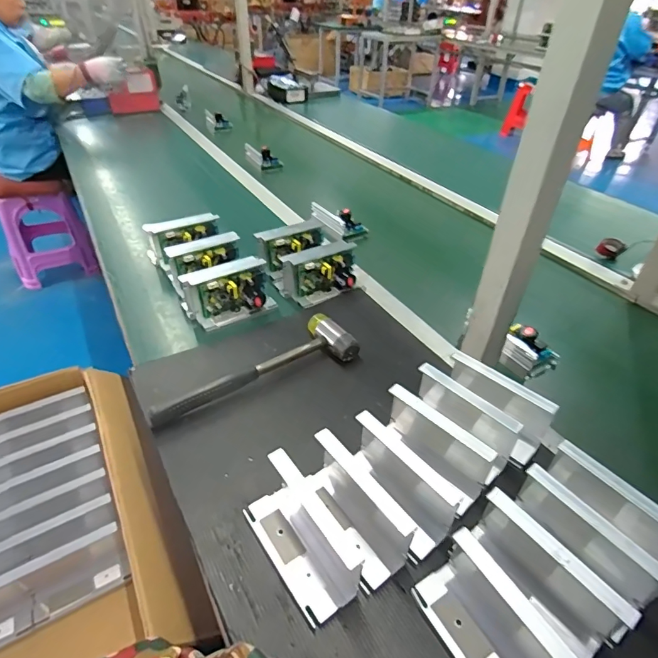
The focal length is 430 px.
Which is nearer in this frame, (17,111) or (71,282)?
(17,111)

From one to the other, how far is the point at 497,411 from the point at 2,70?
2.063 metres

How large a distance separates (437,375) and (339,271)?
0.312m

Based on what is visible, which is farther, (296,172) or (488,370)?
(296,172)

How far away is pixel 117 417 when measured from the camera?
0.699 m

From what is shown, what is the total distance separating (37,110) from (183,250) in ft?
4.516

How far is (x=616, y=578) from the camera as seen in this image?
405 mm

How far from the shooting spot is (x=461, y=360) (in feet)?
1.810

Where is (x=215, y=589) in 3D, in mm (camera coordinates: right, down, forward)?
(-105, 241, 399)

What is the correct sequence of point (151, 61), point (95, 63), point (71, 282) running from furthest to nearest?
point (71, 282) > point (151, 61) > point (95, 63)

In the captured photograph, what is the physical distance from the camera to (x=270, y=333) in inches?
26.70

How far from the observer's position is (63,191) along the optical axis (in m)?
1.878

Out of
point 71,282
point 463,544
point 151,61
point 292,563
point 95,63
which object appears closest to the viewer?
point 463,544

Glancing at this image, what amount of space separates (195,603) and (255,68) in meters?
2.140

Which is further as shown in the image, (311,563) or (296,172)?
(296,172)

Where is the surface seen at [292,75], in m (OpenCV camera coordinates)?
(-0.169, -1.185, 2.019)

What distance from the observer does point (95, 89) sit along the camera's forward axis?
163.9 cm

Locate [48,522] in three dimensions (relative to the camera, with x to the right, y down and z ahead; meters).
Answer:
(-0.401, 0.277, 0.618)

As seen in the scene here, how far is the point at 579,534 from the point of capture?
0.441 metres

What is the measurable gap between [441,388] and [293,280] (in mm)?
318

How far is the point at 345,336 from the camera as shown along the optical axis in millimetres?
625

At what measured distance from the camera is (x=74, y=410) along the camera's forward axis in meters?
0.759

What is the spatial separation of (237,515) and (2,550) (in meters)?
0.399
